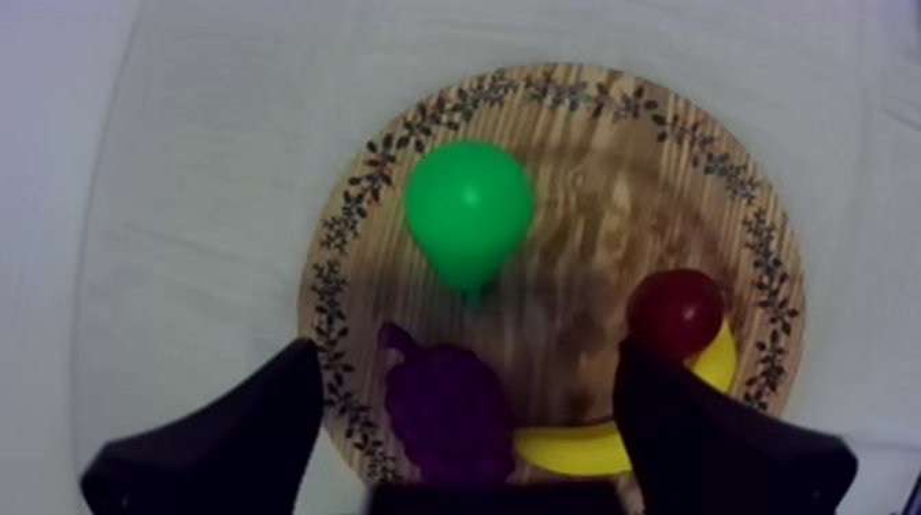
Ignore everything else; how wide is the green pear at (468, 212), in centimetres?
7.1 centimetres
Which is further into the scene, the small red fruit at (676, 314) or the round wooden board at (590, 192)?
The round wooden board
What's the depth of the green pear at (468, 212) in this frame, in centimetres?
27.4 centimetres
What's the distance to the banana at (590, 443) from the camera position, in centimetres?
30.0 centimetres
